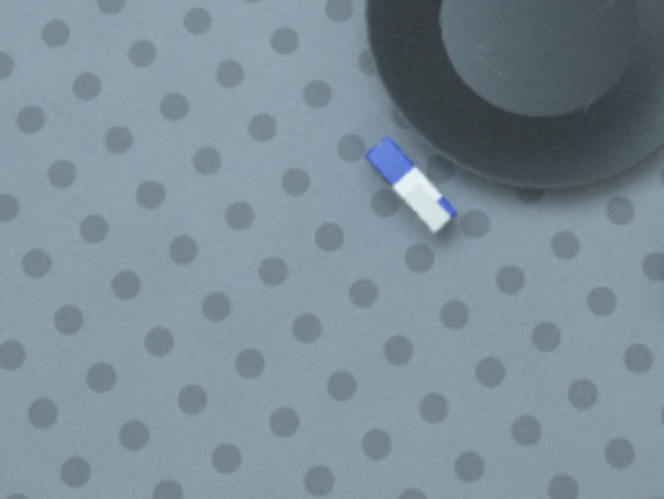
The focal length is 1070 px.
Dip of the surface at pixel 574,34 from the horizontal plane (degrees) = 0°
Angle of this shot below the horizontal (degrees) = 85°
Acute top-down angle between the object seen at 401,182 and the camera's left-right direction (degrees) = 49°
